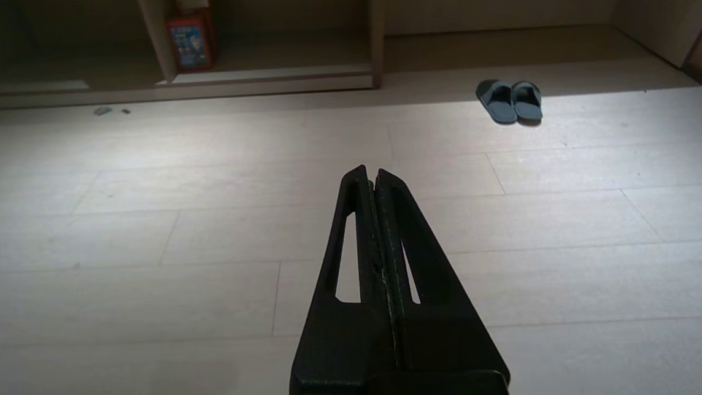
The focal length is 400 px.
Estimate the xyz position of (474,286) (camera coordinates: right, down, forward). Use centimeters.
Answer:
(27.0, 19.3, 86.9)

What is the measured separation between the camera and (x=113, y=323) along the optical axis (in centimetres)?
82.6

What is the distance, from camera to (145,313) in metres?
0.84

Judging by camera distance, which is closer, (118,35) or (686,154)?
(686,154)

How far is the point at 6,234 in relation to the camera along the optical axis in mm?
1031

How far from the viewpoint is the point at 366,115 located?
4.642 ft

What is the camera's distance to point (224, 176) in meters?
1.18

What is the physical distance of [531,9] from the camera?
73.64 inches

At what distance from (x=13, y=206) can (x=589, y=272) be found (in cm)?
153.0

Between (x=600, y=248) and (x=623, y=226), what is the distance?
109 millimetres

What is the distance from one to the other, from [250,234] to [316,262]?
0.657ft

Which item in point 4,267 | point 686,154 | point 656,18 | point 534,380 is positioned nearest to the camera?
point 534,380

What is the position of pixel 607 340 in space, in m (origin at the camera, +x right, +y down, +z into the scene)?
(0.493, 0.275, 0.766)

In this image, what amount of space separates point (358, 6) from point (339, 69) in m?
0.47

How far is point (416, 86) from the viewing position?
155.4cm

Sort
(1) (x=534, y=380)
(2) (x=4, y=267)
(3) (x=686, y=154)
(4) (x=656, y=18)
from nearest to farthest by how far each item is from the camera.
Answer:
1. (1) (x=534, y=380)
2. (2) (x=4, y=267)
3. (3) (x=686, y=154)
4. (4) (x=656, y=18)

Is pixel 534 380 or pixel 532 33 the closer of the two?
pixel 534 380

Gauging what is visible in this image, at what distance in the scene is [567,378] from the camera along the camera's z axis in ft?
2.35

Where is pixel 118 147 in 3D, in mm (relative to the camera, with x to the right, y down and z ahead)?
(-785, -169, 1313)

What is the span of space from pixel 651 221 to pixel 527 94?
60.1 centimetres

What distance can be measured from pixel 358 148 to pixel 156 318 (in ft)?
2.43

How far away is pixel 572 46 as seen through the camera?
5.778 feet
